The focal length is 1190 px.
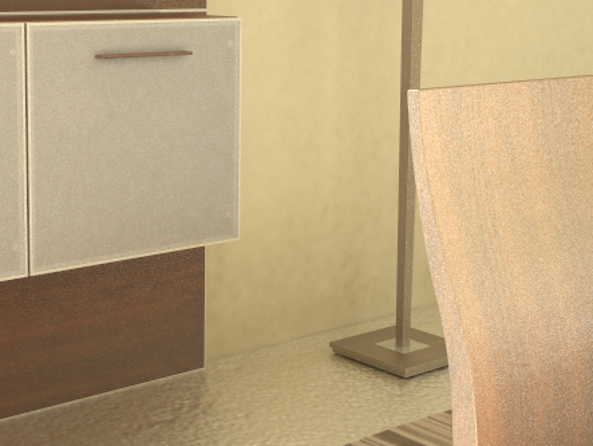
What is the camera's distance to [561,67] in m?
4.50

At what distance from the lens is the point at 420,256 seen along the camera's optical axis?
13.5ft

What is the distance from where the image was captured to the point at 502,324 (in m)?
1.41

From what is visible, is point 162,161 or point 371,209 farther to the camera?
point 371,209

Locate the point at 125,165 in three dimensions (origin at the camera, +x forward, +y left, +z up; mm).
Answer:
(2767, 402, 135)

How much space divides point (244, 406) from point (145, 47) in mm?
1032

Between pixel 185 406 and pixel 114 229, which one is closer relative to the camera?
pixel 114 229

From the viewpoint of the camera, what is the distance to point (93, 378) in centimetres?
323

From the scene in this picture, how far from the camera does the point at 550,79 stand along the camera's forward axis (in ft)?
5.01

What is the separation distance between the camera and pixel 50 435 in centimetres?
297

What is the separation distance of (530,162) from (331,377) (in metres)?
2.04

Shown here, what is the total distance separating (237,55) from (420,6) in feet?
2.43

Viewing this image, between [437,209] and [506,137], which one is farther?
[506,137]

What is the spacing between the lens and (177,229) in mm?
2905

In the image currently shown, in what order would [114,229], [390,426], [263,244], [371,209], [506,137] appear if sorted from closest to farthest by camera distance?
[506,137] → [114,229] → [390,426] → [263,244] → [371,209]

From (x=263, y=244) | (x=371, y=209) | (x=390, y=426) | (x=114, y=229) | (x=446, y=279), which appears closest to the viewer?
(x=446, y=279)

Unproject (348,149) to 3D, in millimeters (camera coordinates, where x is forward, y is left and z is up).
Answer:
(3807, -166, 236)

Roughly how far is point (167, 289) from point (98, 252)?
0.62 meters

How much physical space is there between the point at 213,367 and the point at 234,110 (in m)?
0.89

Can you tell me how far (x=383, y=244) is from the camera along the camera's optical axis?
3993 millimetres

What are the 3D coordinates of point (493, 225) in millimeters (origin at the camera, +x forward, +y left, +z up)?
(1434, -233, -2)

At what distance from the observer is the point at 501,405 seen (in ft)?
4.59

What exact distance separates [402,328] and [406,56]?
32.1 inches
